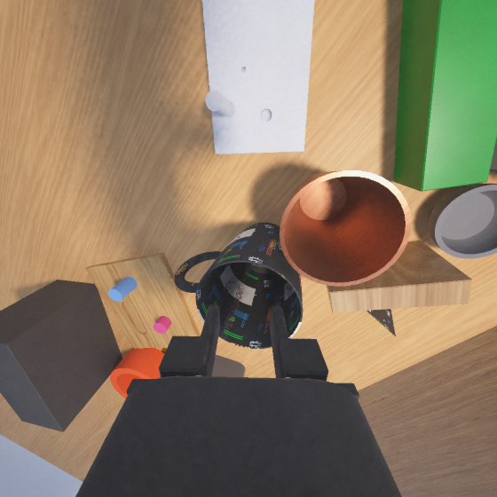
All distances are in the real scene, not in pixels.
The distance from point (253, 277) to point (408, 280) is 162mm.
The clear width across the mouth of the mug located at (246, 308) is 85mm.
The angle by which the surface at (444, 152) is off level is 0°.
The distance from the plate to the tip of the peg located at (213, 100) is 40mm.
